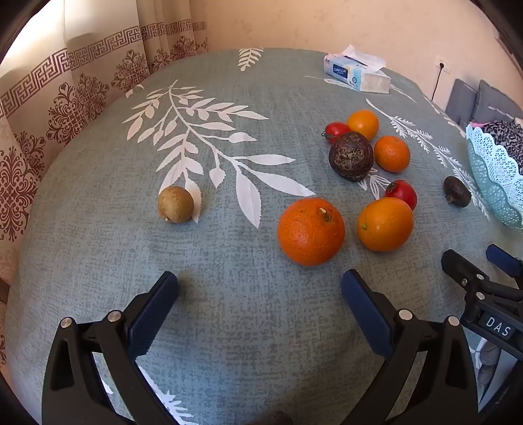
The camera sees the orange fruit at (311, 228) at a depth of 4 inches.
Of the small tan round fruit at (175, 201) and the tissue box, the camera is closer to the small tan round fruit.
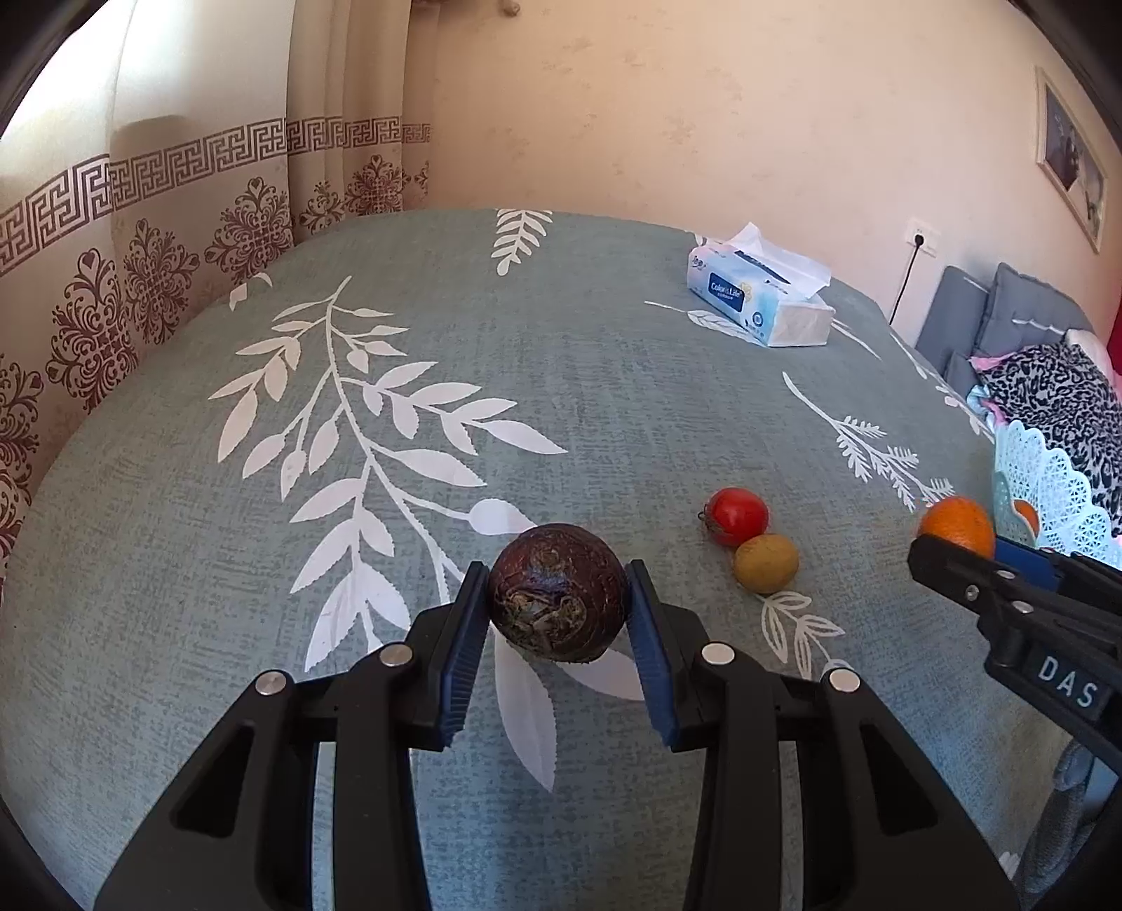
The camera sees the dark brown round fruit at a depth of 4 inches.
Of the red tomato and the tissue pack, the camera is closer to the red tomato.
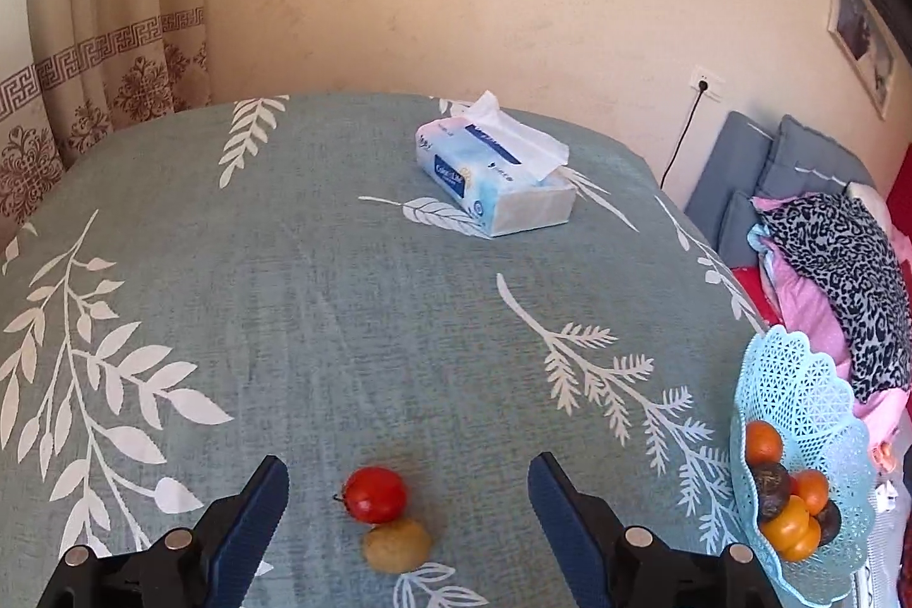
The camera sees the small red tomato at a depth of 6 inches.
